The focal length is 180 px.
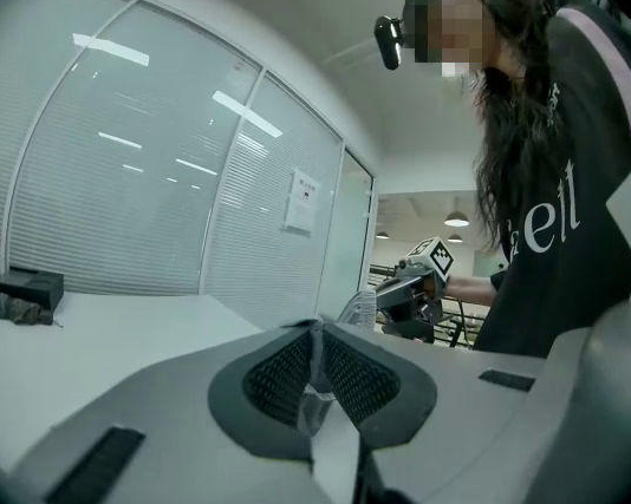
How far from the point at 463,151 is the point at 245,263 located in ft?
9.449

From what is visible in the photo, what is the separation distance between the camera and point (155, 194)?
0.658 m

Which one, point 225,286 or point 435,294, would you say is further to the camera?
point 225,286

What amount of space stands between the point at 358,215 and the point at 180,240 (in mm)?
1932

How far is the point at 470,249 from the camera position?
11.053 feet

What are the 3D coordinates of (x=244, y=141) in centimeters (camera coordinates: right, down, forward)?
(-45.1, -69.6, 95.5)

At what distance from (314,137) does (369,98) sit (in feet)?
5.612

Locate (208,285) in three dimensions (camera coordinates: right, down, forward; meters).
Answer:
(-0.610, 0.197, 0.928)

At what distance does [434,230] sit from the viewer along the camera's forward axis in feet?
12.370

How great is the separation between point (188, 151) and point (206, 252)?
55.5 centimetres

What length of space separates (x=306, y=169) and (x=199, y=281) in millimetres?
1151

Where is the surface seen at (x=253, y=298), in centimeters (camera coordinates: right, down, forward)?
(-42.2, 31.9, 117.1)

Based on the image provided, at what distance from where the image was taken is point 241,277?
1.090m

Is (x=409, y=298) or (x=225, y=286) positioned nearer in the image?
(x=409, y=298)

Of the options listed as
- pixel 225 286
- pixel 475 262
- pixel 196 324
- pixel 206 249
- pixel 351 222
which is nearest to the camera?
pixel 196 324

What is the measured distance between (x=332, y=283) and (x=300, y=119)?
1.608 metres

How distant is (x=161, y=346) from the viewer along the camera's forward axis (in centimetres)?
37.0

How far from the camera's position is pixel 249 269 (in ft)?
3.716

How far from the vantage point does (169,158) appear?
2.199 ft

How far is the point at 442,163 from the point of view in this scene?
1.941m

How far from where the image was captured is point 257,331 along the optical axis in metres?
0.628

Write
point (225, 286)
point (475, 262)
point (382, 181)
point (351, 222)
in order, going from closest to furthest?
point (225, 286)
point (351, 222)
point (382, 181)
point (475, 262)

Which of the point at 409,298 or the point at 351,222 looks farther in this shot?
the point at 351,222
